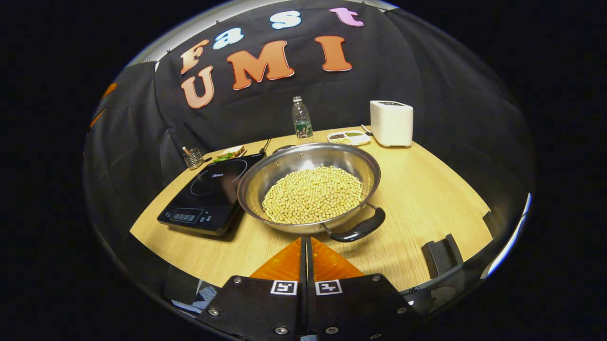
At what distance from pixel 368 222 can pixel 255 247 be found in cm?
17.4

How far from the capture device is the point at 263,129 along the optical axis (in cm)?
79.7

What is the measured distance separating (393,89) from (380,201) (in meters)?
0.769

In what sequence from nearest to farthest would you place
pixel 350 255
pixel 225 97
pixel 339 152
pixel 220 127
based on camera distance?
pixel 350 255 < pixel 339 152 < pixel 225 97 < pixel 220 127

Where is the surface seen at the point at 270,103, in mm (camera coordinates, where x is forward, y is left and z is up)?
(702, 180, 424)

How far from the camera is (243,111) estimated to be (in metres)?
0.721

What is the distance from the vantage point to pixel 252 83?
62.6cm

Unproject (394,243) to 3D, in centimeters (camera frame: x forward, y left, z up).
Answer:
(16.7, -12.8, -11.2)

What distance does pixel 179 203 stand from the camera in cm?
28.5

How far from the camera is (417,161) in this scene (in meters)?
0.332

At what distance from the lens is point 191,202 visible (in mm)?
282

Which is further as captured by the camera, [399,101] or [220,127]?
[220,127]

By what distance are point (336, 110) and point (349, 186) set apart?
2.023 feet

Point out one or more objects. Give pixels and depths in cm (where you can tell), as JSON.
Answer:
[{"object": "wooden table", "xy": [427, 199], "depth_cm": 21.7}, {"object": "pot", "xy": [309, 187], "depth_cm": 30.2}, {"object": "glass holder", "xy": [192, 157]}]

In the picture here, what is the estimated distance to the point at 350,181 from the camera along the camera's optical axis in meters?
0.286

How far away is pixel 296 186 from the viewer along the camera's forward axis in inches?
12.22

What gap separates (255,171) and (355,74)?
2.458 ft

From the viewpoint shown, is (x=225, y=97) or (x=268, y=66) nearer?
(x=268, y=66)
